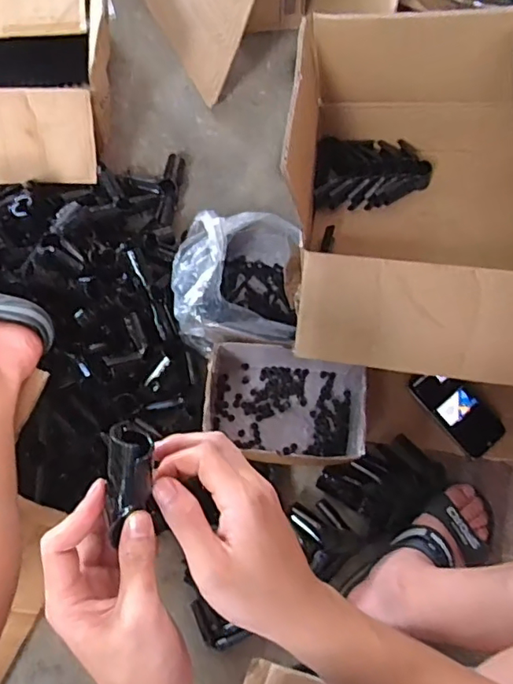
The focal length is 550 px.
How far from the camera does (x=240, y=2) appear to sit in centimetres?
83.7

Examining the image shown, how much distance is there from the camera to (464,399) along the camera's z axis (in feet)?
2.653

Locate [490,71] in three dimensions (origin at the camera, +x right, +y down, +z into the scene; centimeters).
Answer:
(30.2, -34.8, 70.6)

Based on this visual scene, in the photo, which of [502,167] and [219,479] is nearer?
[219,479]

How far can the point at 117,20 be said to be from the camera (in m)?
1.052

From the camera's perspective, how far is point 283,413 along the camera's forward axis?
31.63 inches

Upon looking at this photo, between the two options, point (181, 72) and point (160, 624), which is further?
point (181, 72)

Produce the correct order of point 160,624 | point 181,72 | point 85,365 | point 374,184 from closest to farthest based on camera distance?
point 160,624
point 85,365
point 374,184
point 181,72

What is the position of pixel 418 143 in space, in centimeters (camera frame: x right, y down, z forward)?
(24.8, -30.3, 83.5)

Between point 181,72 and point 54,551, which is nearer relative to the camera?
point 54,551

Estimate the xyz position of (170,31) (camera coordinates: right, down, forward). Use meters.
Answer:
(-0.163, -0.586, 1.035)

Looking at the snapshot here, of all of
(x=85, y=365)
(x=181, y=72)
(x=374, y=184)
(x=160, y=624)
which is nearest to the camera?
(x=160, y=624)

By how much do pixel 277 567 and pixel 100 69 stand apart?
2.667 feet

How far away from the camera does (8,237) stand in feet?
2.556

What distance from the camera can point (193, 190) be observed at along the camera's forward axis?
93.1 cm

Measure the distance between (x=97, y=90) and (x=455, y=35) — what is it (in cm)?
52.4

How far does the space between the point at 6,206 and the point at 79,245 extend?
113mm

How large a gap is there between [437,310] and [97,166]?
56.5 centimetres

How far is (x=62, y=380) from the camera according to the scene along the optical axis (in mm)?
739

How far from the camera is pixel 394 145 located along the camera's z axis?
86.1 centimetres

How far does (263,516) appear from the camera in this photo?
347 mm

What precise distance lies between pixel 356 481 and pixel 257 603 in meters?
0.442

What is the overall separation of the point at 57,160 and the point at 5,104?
101 mm
